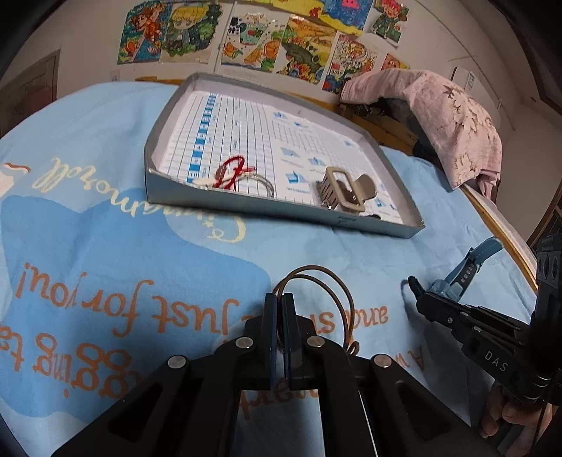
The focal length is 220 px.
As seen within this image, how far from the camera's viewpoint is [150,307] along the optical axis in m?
0.094

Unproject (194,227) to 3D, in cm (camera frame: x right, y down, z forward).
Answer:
(-6.1, -1.2, 15.0)

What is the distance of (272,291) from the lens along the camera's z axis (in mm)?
139

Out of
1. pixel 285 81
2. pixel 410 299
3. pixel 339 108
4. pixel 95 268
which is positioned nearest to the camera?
pixel 95 268

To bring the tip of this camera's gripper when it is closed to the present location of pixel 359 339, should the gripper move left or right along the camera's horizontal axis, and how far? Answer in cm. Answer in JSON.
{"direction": "right", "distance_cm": 5.9}

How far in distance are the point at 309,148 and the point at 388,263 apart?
0.634 ft

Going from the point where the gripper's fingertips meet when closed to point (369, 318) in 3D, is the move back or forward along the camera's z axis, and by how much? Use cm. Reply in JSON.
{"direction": "forward", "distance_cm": 2.1}

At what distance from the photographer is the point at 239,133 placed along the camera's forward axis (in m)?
0.237

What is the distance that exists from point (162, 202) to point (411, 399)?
7.44 inches

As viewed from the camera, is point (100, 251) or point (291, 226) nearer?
point (100, 251)

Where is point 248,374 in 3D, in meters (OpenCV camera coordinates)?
(-0.010, 0.042, 0.061)

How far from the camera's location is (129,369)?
2.73 inches

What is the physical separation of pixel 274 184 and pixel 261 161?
0.113 feet

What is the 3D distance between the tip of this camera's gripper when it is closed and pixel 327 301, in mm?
41

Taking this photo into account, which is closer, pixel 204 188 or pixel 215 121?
pixel 204 188

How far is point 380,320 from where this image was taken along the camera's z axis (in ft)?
0.504

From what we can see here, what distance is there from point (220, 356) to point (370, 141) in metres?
0.450

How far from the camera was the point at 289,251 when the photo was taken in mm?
173

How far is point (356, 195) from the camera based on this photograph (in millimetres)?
221

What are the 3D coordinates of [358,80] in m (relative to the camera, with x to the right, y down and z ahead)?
(0.400, -0.813, 0.783)

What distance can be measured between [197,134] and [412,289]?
0.280 m

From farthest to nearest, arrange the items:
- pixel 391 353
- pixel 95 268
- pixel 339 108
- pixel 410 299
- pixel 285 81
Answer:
pixel 339 108
pixel 285 81
pixel 410 299
pixel 391 353
pixel 95 268

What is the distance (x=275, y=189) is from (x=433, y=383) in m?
0.239

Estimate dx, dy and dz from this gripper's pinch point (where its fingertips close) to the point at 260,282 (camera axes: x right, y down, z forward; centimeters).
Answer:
(-1.1, -1.0, 1.3)

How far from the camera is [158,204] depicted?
15.3 centimetres

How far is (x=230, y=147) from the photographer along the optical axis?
0.718ft

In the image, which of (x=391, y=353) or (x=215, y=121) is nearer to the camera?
(x=391, y=353)
